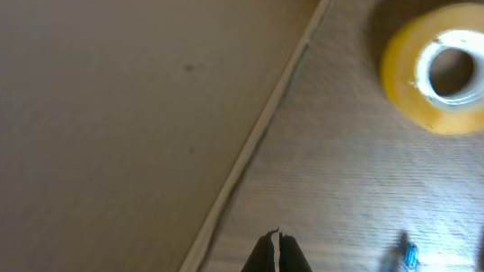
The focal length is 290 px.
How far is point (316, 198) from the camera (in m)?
0.163
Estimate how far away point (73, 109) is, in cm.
15.9
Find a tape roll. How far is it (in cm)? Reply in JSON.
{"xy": [477, 30], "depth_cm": 11.9}
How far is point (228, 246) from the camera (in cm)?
17.5
